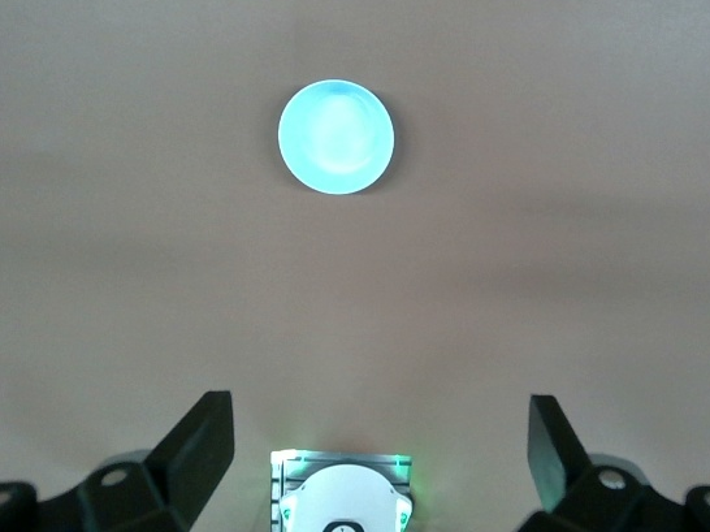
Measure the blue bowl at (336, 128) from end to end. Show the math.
Real size ≈ 12.1 cm
Opposite edges: (278, 137), (393, 137)
Apparent size = 393 - 278 = 115 px
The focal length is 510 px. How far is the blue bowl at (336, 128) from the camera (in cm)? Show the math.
Depth = focal length * real size / apparent size = 510 * 12.1 / 115 = 53.7 cm
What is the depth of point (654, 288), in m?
0.65
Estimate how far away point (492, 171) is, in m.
0.59
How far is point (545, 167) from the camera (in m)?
0.59
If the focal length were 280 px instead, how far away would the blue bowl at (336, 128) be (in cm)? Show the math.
Depth = focal length * real size / apparent size = 280 * 12.1 / 115 = 29.5 cm
